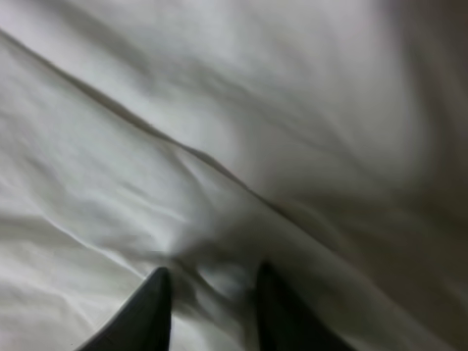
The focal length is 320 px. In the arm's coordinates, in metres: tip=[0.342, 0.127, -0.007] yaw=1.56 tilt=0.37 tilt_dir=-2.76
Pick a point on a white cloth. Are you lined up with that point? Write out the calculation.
White cloth: pixel (204, 137)
Spot straight below the gripper: (214, 281)
Error right in the picture ≈ -0.001 m
Error up in the picture ≈ 0.046 m
Picture right, in the arm's axes = (cos(yaw), sin(yaw)) = (cos(1.56), sin(1.56)) = (0.011, 1.000)
Picture up, in the arm's axes = (-sin(yaw), cos(yaw)) = (-1.000, 0.011)
Move = error right × picture right + error up × picture up = -0.001 × (0.011, 1.000) + 0.046 × (-1.000, 0.011) = (-0.046, 0.000) m
Target = tip + move = (0.342, 0.127) + (-0.046, 0.000) = (0.296, 0.127) m
Length of the move = √((-0.046)² + 0.000²) = 0.046 m
Lined up (within 0.02 m)? 0.046 ≥ 0.02, so no
